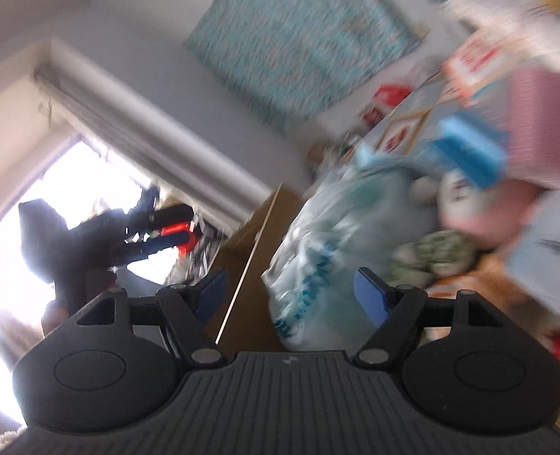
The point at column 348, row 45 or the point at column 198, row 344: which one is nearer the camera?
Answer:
Looks like the point at column 198, row 344.
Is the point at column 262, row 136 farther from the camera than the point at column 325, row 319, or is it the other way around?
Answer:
The farther one is the point at column 262, row 136.
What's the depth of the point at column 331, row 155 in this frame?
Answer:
I'd estimate 1.96 m.
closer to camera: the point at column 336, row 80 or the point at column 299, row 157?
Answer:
The point at column 336, row 80 is closest.
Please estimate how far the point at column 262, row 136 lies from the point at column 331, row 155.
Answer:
It's about 0.53 m.
